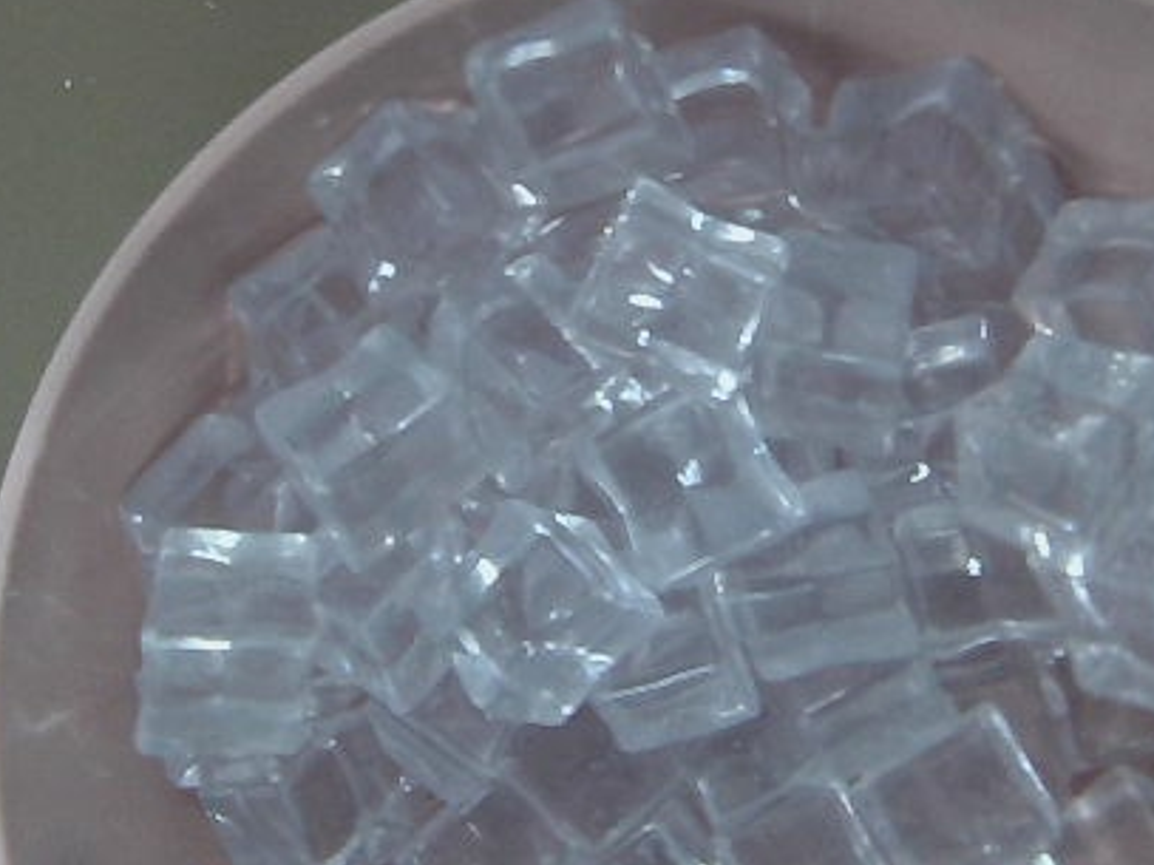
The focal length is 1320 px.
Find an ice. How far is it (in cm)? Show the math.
Position in the image: (551, 608)
Opposite edges: (462, 686), (602, 541)
Apparent size = sqrt((602 - 462)^2 + (686 - 541)^2) = 202 px
Real size ≈ 2.9 cm
Distance from the camera = focal length * real size / apparent size = 1320 * 2.9 / 202 = 19.0 cm
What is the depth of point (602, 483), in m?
0.185
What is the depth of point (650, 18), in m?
0.173
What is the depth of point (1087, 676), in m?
0.181
